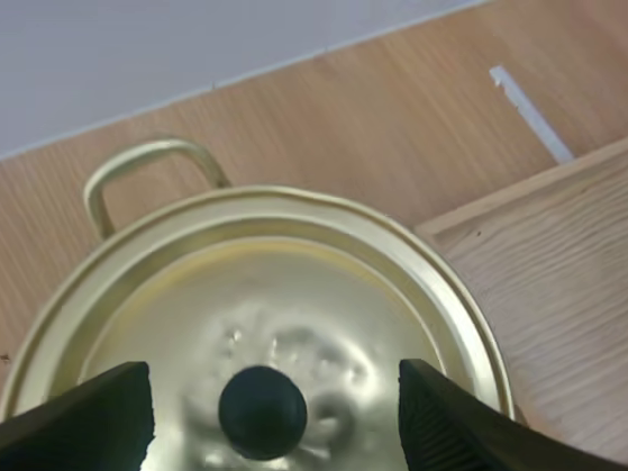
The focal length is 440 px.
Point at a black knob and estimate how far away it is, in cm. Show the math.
Pixel: (263, 413)
Opposite edges: (236, 373), (288, 452)
Size in pixels = √((288 − 236)² + (452 − 373)²) = 95 px
True size ≈ 2.8 cm
Depth = focal length × true size ÷ size in pixels = 440 × 2.8 ÷ 95 = 13.0 cm
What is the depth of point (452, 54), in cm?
31.0
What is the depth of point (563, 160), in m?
0.284
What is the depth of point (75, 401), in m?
0.086
